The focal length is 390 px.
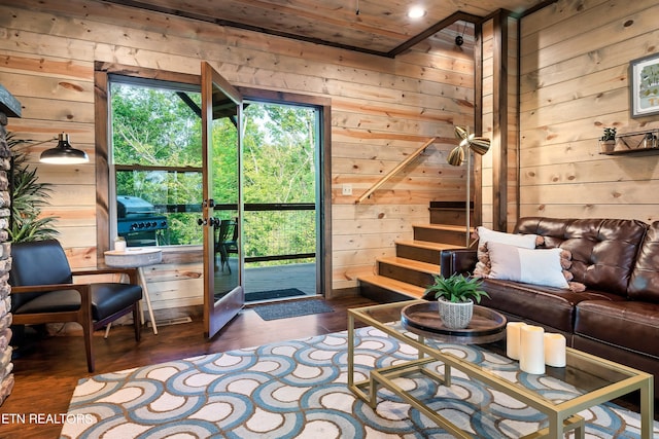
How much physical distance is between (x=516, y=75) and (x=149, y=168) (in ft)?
11.6

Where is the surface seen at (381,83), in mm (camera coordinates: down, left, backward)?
(-1547, -592, -4445)

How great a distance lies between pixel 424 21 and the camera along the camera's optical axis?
148 inches

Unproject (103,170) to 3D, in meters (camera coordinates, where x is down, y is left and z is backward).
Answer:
(-0.41, 1.87, -3.23)

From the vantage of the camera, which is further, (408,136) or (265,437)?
(408,136)

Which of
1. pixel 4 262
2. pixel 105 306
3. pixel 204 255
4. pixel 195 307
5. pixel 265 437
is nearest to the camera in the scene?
pixel 265 437

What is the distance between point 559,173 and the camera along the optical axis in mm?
3410

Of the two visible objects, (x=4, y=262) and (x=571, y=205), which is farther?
(x=571, y=205)

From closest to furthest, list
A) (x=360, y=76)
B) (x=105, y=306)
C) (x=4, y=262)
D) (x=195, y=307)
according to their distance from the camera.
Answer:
(x=4, y=262) → (x=105, y=306) → (x=195, y=307) → (x=360, y=76)

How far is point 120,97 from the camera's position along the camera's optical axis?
3.42m

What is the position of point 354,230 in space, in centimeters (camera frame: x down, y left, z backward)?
(13, -28, -437)

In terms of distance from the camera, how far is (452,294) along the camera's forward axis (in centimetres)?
177

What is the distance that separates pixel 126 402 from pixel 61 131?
2.23 metres

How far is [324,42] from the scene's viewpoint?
4125mm

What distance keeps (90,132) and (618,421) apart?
3.94m

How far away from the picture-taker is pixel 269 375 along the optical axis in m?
2.33

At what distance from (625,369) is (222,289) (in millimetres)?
2795

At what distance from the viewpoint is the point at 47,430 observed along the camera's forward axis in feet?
5.96

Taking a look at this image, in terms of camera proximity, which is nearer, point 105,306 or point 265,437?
point 265,437

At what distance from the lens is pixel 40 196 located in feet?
9.98

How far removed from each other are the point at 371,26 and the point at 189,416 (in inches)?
143

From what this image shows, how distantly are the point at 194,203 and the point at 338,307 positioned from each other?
5.66 ft

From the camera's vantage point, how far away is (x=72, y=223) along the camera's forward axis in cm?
314
